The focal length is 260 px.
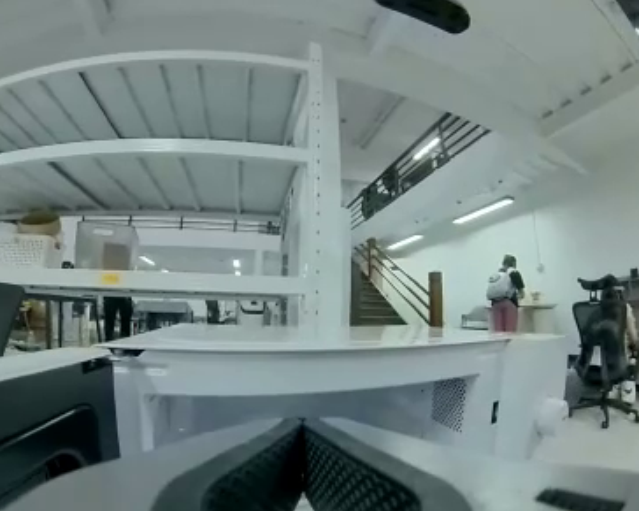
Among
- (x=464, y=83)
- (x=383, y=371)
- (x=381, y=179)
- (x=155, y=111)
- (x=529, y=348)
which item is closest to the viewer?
(x=383, y=371)

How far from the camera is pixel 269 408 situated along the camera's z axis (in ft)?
1.222

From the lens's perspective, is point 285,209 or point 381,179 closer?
point 285,209

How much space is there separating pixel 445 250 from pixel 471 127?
7.368ft

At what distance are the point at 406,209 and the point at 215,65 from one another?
4.299 m

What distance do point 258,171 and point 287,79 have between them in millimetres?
420

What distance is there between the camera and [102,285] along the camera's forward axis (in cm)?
58.5

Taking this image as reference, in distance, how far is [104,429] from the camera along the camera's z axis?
9.9 centimetres

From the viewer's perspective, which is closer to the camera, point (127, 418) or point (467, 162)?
point (127, 418)

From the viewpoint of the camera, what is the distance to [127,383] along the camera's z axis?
121 millimetres

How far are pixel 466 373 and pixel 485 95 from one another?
273.7cm

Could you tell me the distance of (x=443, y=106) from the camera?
191.6 centimetres

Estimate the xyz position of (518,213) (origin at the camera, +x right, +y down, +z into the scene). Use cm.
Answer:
(299.4, -70.4, 356.5)

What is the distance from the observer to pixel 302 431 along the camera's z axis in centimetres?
9.2

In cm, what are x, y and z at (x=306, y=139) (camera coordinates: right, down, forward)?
(-4.1, -39.7, 88.5)

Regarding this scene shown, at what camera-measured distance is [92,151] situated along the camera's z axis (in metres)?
0.650

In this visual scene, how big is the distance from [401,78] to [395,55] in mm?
198

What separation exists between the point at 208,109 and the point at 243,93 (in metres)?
0.201

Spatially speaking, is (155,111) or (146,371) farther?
(155,111)

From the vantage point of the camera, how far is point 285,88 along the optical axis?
1.042 meters

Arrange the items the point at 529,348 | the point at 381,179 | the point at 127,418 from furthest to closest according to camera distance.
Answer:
1. the point at 381,179
2. the point at 529,348
3. the point at 127,418

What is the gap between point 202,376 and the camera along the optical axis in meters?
0.141

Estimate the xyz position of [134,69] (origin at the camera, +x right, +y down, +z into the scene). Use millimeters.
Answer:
(-695, -755, 807)
